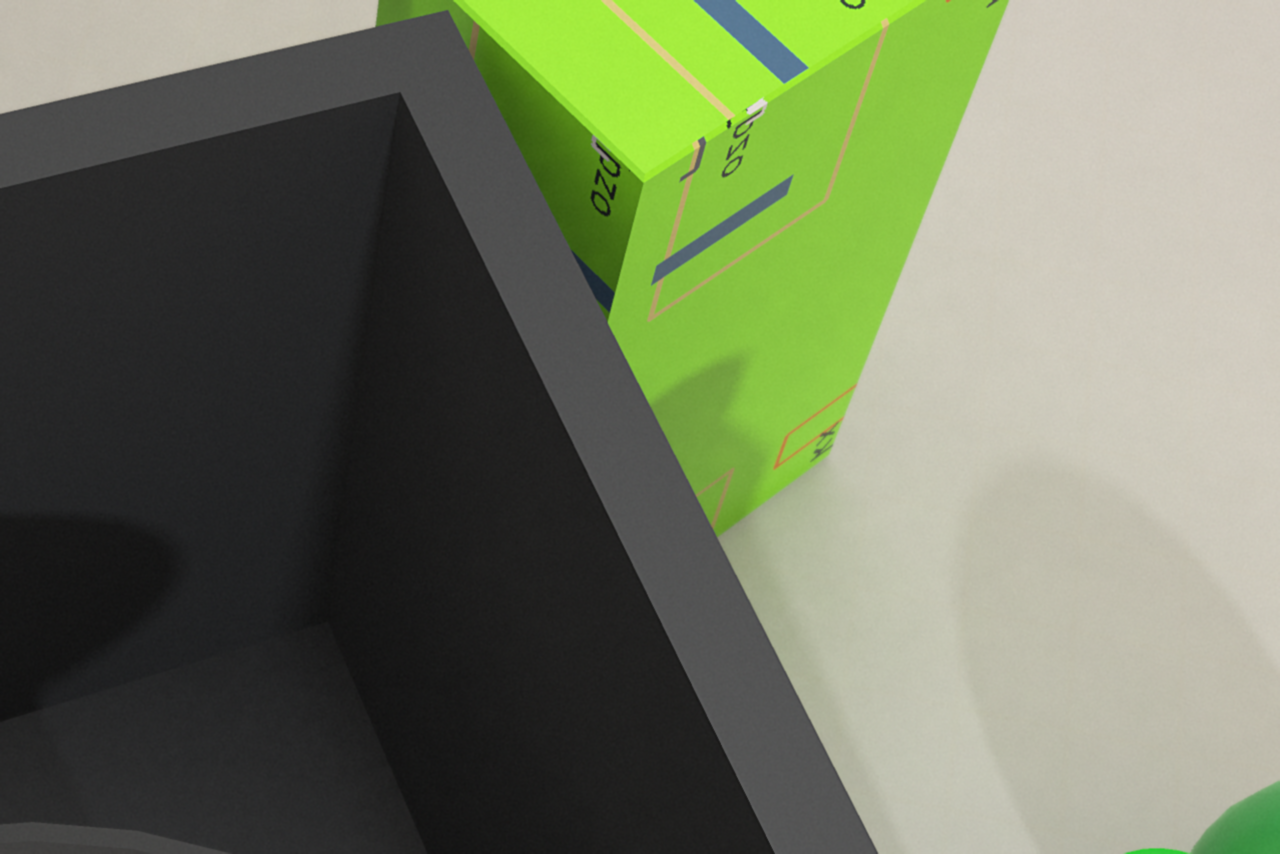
Operator: How far off is the spot at pixel (66, 302) from whoever took this picture?
A) 44.5 cm B) 87.2 cm
Robot: A)
Operator: Which of the two, the spot at pixel (1000, 562) or the spot at pixel (782, 319), is further from the camera?
A) the spot at pixel (782, 319) B) the spot at pixel (1000, 562)
Robot: B)
Operator: Let me check the distance from the spot at pixel (66, 302) to the spot at pixel (782, 319).
A) 51.6 cm B) 27.3 cm C) 14.4 cm D) 7.6 cm
Robot: C)
Operator: The spot at pixel (1000, 562) to the spot at pixel (324, 613), how far?
A) 14.6 cm B) 7.1 cm C) 3.5 cm D) 1.7 cm
Robot: A)
Operator: the depth at the spot at pixel (744, 575)?
A) 59.9 cm B) 36.7 cm C) 22.4 cm
Robot: A)
Operator: i need the depth for the spot at pixel (245, 296)
A) 94.9 cm B) 135.6 cm C) 66.4 cm D) 46.5 cm
Robot: D)
Operator: What distance is the spot at pixel (569, 313) from the camera at?
A) 41.9 cm B) 90.6 cm
Robot: A)
Operator: What's the distance from my viewpoint to the spot at pixel (324, 613)?
A) 85.9 cm B) 37.9 cm C) 25.2 cm D) 57.1 cm
Robot: D)
